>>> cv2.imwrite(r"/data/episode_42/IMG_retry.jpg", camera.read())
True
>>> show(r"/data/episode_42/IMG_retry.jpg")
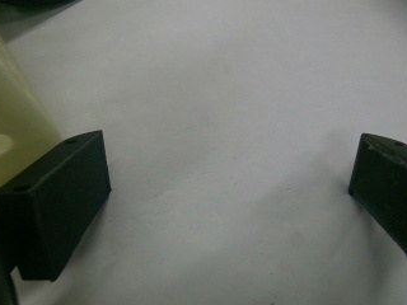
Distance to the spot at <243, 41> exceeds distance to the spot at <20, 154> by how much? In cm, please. Approx. 3.7 centimeters.
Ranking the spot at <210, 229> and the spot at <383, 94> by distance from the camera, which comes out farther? The spot at <383, 94>.
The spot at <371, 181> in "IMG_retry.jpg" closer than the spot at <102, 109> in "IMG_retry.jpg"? Yes.
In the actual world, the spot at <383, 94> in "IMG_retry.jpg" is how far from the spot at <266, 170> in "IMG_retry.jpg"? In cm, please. Approx. 6.5 centimeters.
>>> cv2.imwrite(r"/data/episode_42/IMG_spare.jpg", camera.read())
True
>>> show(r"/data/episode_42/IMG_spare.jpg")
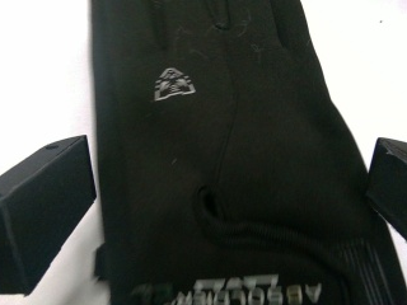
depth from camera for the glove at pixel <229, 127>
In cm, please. Approx. 8.8 centimeters.
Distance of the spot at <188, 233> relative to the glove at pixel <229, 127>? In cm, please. Approx. 3.5 centimeters.
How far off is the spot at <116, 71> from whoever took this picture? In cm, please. Approx. 9.9 centimeters.
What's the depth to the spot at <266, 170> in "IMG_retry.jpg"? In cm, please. Approx. 10.2 centimeters.
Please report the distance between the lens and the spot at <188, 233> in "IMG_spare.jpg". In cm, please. Approx. 7.4 centimeters.
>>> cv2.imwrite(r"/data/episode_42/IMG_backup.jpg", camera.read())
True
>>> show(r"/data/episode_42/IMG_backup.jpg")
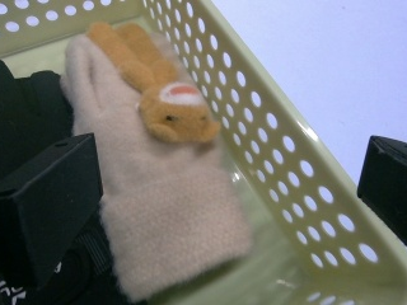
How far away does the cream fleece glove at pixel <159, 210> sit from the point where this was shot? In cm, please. Approx. 14.1 centimeters.
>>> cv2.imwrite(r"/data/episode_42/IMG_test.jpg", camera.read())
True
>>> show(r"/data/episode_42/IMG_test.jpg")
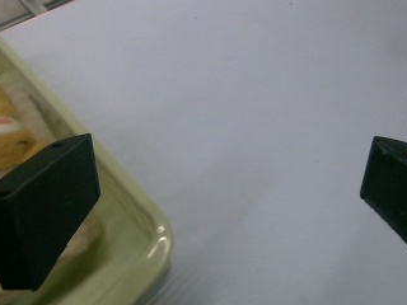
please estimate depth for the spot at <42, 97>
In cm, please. Approx. 16.3 centimeters.
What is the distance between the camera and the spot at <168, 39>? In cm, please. Approx. 31.0 centimeters.
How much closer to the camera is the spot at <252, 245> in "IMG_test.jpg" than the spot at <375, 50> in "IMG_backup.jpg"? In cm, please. 7.5 centimeters.
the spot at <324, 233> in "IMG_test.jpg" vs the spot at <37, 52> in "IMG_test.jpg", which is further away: The spot at <37, 52> in "IMG_test.jpg".
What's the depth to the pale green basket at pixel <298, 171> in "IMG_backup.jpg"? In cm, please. Approx. 14.0 centimeters.
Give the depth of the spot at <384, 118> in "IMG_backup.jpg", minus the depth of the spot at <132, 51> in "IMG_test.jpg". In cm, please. -6.6 centimeters.
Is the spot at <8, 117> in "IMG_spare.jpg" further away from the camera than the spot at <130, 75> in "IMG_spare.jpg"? Yes.
